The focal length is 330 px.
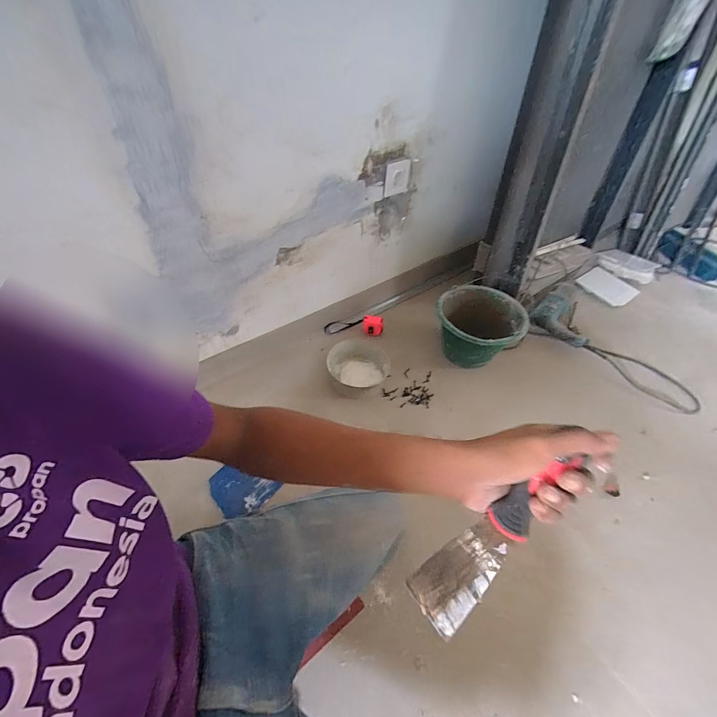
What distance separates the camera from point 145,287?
2.302ft

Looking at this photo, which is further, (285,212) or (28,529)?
(285,212)

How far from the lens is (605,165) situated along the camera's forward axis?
1.381 meters

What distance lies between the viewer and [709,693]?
59.6 cm

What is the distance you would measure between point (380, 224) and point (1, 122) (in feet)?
2.659

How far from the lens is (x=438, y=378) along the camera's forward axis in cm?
104.6

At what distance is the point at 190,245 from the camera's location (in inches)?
27.51

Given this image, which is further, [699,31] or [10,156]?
[699,31]

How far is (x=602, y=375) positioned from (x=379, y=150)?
96.0cm

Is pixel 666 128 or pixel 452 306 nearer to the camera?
pixel 452 306

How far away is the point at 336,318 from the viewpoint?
115.7 centimetres

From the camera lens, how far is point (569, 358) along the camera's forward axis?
1116 millimetres

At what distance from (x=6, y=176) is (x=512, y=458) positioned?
2.557 ft

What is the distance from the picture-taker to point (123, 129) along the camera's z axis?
51.3 cm

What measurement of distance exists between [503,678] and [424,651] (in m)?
0.146

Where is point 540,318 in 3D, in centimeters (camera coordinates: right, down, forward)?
(66.1, -14.5, 119.4)

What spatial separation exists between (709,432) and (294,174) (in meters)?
1.346

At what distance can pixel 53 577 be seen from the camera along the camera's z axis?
231mm

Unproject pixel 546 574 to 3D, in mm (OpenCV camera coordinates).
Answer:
(402, 461, 704)

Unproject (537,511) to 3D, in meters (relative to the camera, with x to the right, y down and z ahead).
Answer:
(0.143, 0.123, 0.264)

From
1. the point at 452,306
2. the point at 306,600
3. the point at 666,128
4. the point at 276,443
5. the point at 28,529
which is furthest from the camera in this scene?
the point at 666,128

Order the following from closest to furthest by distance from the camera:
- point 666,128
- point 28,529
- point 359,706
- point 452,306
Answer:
point 28,529
point 359,706
point 452,306
point 666,128

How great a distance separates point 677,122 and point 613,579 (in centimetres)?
169.1
